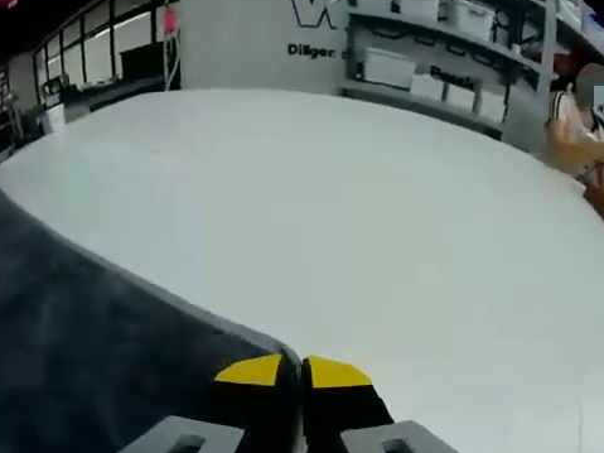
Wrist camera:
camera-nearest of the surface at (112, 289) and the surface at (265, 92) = surface at (112, 289)
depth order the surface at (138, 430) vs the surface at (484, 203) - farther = surface at (484, 203)
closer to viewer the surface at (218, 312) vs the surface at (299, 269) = surface at (218, 312)
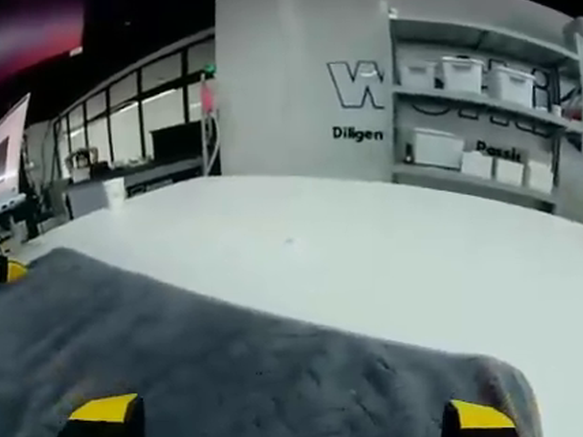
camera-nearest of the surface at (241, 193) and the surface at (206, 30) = surface at (241, 193)
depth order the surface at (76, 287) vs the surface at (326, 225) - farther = surface at (326, 225)
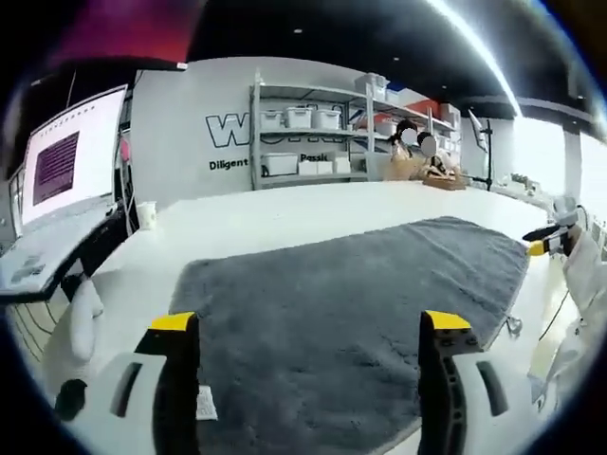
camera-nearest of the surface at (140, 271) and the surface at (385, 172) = surface at (140, 271)
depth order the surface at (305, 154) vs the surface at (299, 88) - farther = surface at (305, 154)
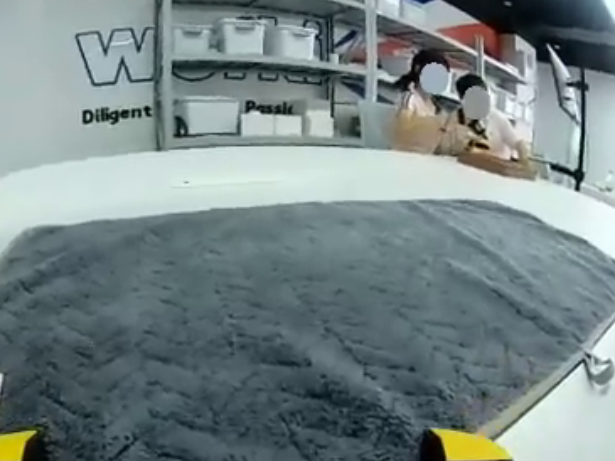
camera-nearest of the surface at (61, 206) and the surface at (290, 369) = surface at (290, 369)
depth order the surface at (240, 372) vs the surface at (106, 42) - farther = surface at (106, 42)
